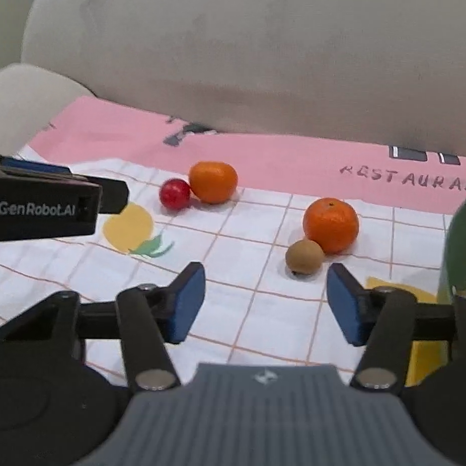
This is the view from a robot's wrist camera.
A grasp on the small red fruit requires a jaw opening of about 2.9 cm.
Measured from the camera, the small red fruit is 33.6 cm away.
